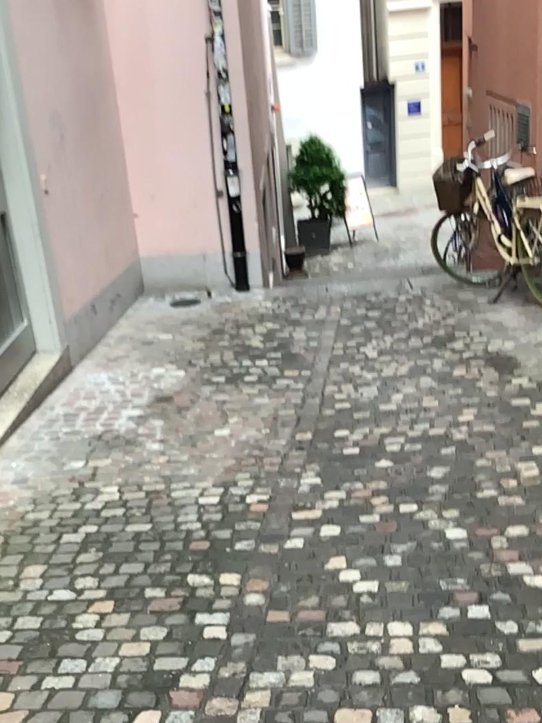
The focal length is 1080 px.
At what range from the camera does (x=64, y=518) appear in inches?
174

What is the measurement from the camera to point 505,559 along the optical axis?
3.72 m

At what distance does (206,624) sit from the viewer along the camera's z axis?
3.39 m

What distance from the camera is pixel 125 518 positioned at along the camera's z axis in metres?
4.37

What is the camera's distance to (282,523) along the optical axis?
166 inches

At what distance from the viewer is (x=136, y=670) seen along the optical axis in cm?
312

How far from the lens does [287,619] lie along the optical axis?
3.39 metres

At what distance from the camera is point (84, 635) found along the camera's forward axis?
3362 millimetres

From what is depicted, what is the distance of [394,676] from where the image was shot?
3.01 metres
